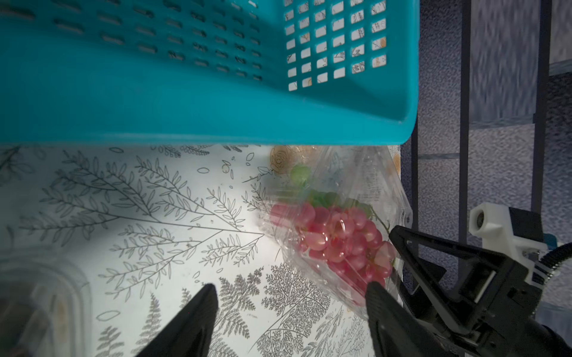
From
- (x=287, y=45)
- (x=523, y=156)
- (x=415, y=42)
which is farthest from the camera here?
(x=523, y=156)

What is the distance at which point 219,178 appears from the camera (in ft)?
0.491

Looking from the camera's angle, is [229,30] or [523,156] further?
[523,156]

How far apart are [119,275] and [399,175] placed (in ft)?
1.441

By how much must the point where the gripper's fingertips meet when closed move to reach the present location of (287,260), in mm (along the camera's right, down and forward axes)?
(-1, 27, 105)

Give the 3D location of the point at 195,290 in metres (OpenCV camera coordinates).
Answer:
(-0.065, 0.074, 0.140)

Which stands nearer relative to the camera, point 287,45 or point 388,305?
point 388,305

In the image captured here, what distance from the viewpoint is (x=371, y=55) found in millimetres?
135

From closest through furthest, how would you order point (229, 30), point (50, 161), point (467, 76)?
point (50, 161) < point (229, 30) < point (467, 76)

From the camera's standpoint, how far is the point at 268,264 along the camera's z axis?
0.603 ft

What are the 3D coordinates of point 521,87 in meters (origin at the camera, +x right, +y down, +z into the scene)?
(0.381, -0.139, 0.329)

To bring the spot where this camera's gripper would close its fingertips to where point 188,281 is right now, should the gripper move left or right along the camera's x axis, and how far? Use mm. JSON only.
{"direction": "left", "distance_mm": 69}

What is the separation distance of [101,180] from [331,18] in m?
0.175

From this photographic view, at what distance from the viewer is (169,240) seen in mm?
128

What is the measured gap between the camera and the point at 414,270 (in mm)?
179

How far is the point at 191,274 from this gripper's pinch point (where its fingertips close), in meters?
0.080

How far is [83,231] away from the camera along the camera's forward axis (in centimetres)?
10.2

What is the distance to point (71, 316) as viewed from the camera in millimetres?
99

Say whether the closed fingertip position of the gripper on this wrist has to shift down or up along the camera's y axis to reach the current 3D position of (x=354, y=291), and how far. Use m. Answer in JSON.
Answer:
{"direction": "down", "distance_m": 0.039}

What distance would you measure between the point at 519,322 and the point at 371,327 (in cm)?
15.6

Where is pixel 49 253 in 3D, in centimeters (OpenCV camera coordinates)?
(-11.2, 3.3, 9.4)

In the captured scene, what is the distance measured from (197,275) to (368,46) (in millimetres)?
189

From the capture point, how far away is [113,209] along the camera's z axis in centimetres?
10.9

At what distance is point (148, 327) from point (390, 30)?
0.751 ft

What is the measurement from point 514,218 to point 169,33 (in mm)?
336

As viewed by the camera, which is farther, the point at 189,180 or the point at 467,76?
the point at 467,76

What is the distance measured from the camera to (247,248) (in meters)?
0.168
